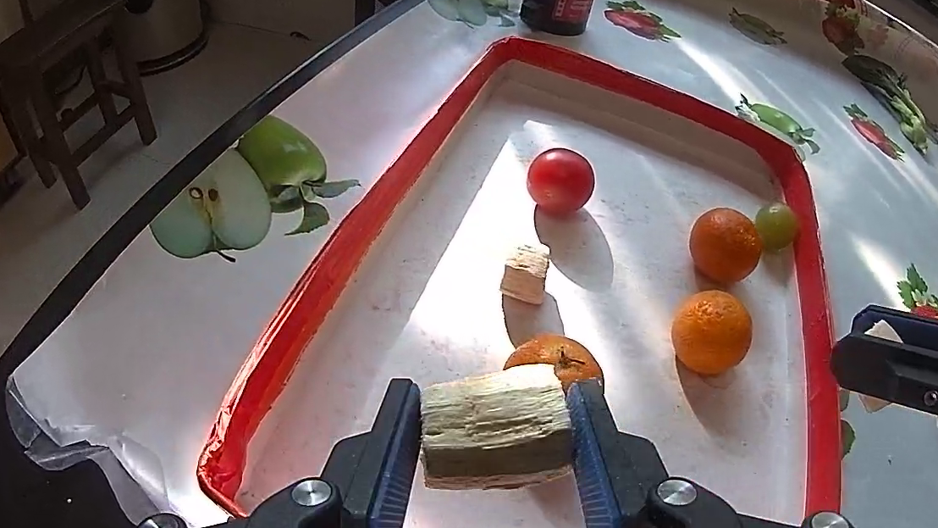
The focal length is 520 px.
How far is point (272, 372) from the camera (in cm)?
15.7
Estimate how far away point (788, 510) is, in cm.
16.9
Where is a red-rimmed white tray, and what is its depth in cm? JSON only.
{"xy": [398, 293], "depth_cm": 20.9}
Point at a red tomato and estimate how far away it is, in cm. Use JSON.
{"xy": [558, 175], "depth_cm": 23.6}
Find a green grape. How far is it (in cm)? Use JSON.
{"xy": [779, 225], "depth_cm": 25.4}
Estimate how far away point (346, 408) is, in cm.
17.3
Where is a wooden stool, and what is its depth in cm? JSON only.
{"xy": [74, 25], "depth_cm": 90.6}
